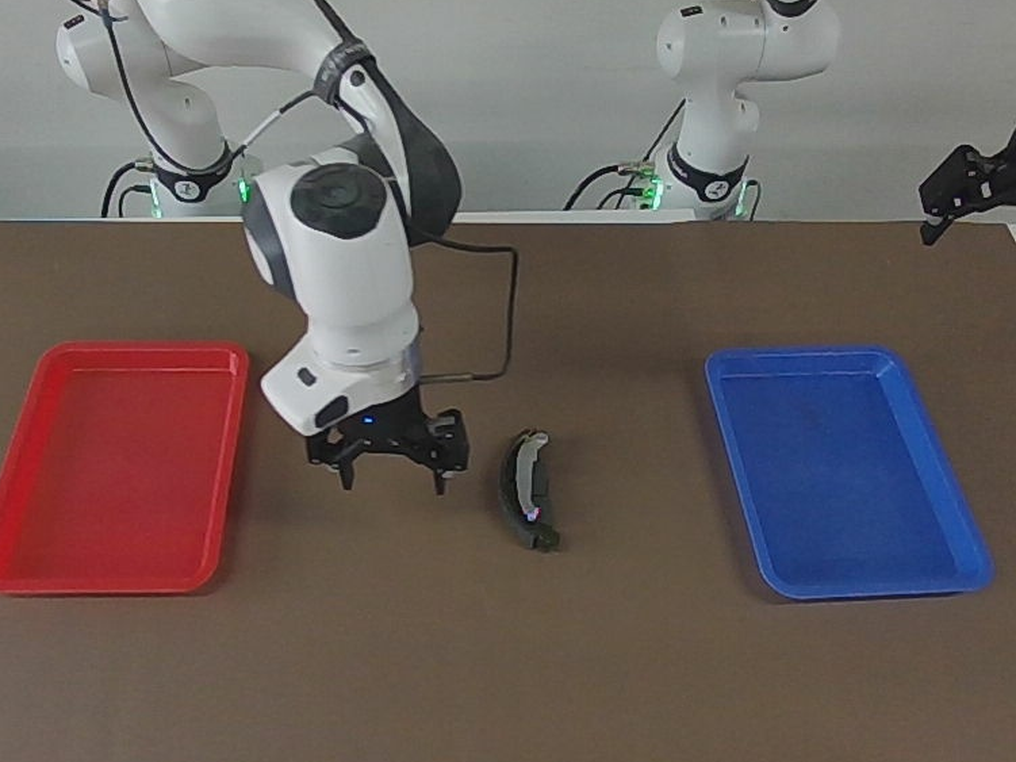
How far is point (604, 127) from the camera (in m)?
1.89
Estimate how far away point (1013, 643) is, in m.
0.90
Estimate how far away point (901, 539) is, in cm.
95.5
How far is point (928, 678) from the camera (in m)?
0.87
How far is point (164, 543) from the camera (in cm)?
93.7
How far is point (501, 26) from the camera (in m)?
1.67
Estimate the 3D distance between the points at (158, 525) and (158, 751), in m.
0.24
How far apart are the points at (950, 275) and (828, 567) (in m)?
0.55
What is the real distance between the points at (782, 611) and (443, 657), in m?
0.37
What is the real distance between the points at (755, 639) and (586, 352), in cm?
41.1
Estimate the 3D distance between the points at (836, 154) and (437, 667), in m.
1.67
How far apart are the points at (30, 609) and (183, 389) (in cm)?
30.9
